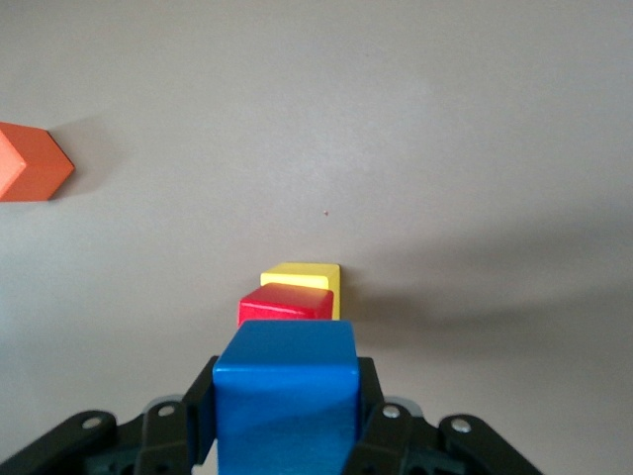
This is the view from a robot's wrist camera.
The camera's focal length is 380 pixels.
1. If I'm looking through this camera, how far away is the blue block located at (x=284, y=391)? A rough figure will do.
5 in
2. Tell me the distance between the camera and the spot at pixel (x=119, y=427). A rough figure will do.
4 in
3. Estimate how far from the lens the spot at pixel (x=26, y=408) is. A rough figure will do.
16 in
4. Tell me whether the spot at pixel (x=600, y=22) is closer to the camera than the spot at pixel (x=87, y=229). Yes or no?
yes
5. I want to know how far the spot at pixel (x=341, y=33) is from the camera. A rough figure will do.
11 in
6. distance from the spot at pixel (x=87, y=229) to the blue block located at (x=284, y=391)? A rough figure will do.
12 in
